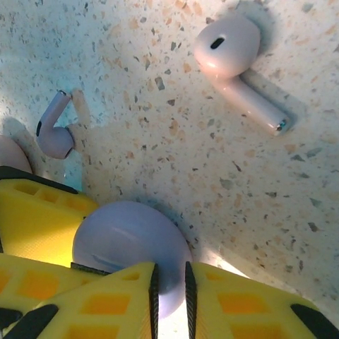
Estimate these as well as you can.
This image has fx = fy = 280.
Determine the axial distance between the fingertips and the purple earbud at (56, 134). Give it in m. 0.054 m
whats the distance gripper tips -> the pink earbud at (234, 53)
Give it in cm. 7.0 cm
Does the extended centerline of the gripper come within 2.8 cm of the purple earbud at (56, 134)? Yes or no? No
